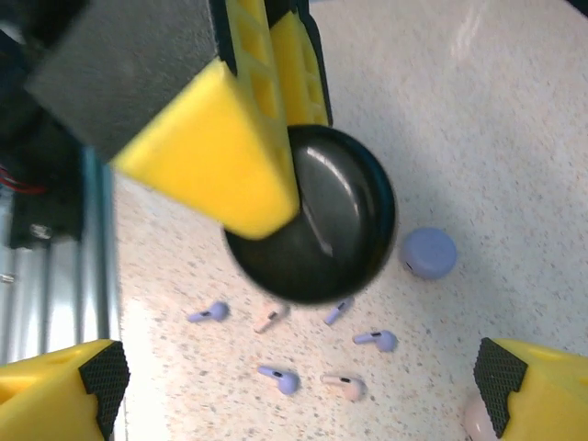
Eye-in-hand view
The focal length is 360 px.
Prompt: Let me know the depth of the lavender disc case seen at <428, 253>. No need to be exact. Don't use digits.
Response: thirty-two centimetres

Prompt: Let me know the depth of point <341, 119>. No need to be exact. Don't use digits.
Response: forty-four centimetres

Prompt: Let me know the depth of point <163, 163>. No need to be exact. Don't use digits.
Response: eight centimetres

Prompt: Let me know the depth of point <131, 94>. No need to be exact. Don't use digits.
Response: seven centimetres

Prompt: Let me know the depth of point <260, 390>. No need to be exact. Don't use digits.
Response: twenty-nine centimetres

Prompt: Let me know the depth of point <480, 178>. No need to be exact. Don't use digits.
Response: thirty-nine centimetres

